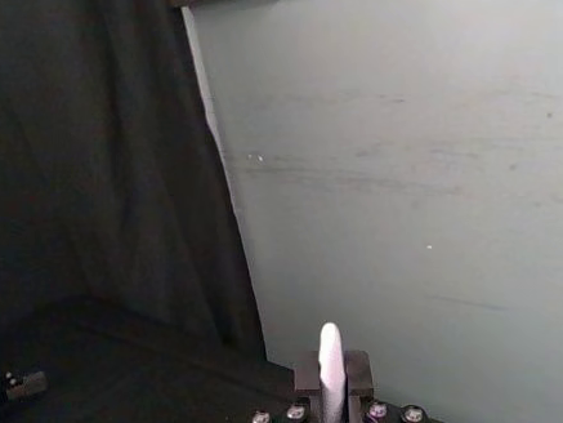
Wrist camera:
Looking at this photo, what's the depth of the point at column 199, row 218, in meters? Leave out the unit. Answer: 1.025
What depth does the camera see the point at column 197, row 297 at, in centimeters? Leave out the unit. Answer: 108.4
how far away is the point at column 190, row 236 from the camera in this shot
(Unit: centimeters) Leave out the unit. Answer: 104.3
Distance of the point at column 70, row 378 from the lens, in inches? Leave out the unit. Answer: 28.4
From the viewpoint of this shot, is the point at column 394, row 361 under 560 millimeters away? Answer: no
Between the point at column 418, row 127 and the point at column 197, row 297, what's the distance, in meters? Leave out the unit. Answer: 0.593
